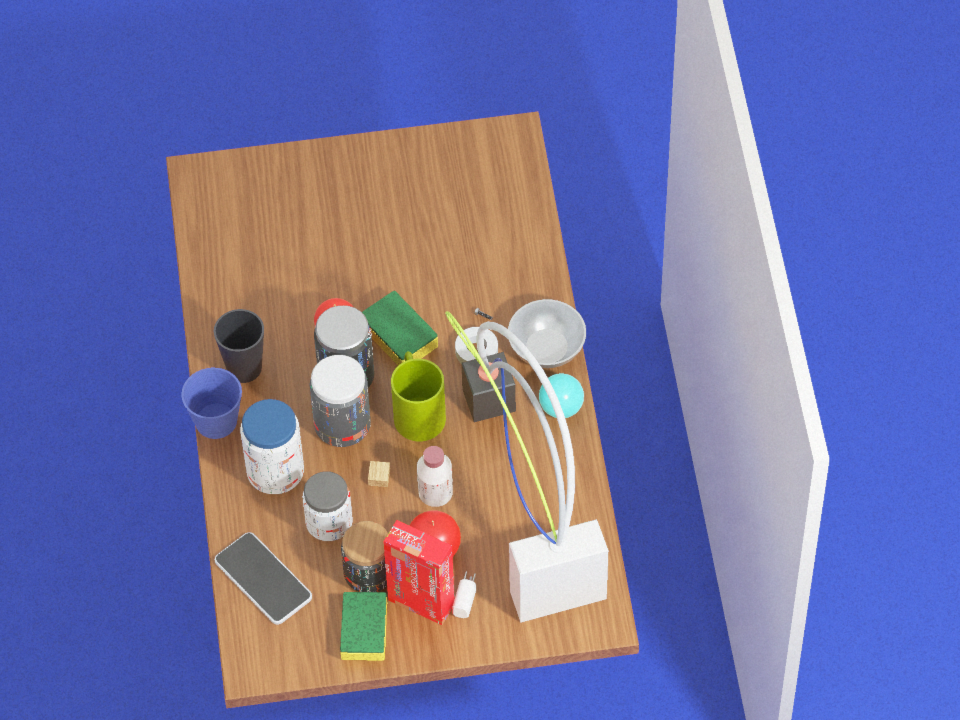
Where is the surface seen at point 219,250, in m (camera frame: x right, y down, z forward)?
(-0.402, -0.169, 4.967)

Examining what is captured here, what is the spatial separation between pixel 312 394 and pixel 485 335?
314 mm

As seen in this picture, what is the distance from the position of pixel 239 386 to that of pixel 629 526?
0.930 metres

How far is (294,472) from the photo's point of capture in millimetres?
4698

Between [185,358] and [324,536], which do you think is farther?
[185,358]

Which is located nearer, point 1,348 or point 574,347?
point 574,347

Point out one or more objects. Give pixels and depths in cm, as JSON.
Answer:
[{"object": "bowl", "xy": [548, 332], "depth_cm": 487.1}]

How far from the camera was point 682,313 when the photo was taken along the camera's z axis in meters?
5.357

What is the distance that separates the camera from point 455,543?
4623 mm

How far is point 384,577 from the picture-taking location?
4611 mm

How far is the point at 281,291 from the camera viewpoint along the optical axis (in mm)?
4924

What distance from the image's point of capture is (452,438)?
477.7cm

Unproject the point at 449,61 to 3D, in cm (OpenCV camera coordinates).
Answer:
(-5.6, -55.2, 594.3)

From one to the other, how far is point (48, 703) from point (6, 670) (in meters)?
0.095

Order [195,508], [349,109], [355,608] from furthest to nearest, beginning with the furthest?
[349,109] > [195,508] > [355,608]

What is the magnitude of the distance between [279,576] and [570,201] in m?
1.348

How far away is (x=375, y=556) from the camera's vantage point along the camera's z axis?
456.3cm

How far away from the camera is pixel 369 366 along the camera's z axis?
4.781 metres
